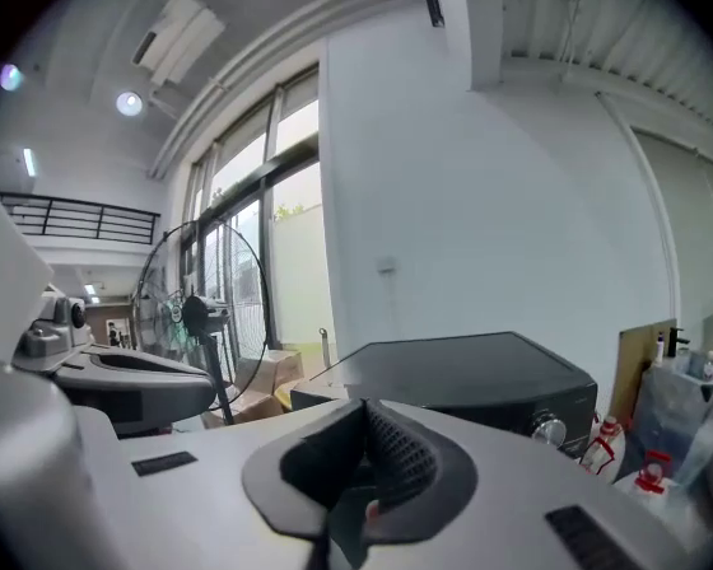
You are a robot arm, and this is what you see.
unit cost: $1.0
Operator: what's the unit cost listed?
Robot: $1.0
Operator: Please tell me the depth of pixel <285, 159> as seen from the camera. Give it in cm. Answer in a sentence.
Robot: Relative to the camera, pixel <285, 159> sits at a depth of 187.0 cm.
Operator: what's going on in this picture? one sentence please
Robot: it's a wide fisheye view from a gripper in a bright, white-walled room with tall windows, a big fan, a dark boxy appliance and some bottles with red caps.
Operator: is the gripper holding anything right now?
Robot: it doesn't seem to be clearly holding anything.
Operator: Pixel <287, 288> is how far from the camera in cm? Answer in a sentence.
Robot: Pixel <287, 288> has a depth from the camera of 191.2 cm.
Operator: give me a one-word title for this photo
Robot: workshop
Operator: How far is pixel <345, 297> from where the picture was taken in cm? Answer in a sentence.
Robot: In camera coordinates, pixel <345, 297> has a depth of 124.1 cm.
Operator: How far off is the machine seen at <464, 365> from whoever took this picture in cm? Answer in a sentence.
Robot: In this image, the depth of the machine seen at <464, 365> is roughly 40.4 cm.
